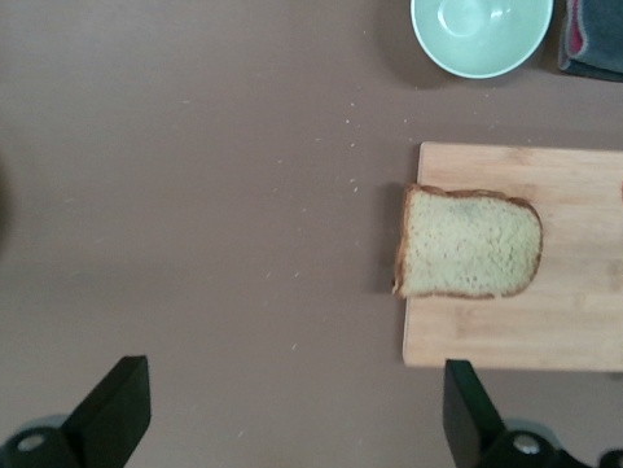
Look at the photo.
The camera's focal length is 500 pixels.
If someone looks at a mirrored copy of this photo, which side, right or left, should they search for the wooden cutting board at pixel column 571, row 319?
Left.
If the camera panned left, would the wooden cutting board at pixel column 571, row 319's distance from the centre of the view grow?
Yes.
